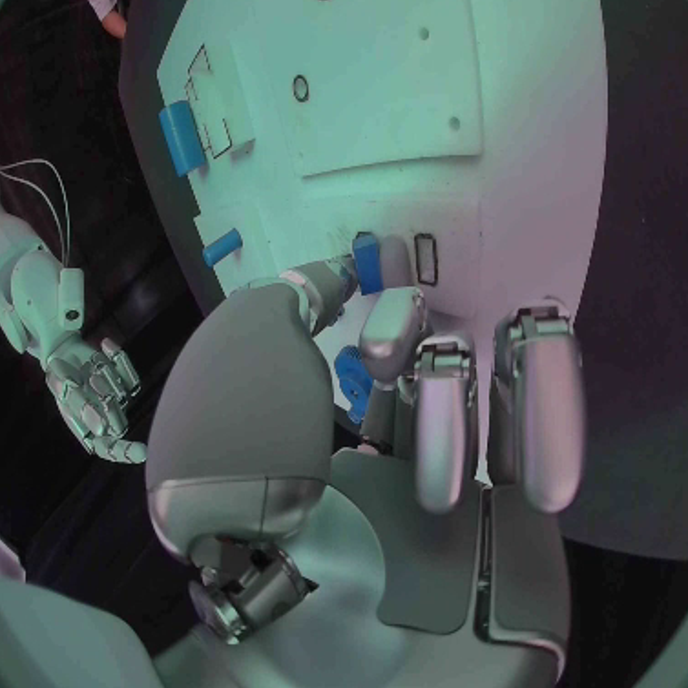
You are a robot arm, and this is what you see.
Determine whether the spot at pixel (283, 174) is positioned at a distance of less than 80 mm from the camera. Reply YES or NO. NO
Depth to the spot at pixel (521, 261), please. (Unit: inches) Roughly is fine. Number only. 4
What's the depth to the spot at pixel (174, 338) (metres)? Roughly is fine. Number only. 1.10
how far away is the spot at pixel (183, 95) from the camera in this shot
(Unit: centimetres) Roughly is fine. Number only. 17
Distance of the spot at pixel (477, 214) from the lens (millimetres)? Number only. 91
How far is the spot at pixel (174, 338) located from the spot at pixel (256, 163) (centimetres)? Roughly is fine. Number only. 124
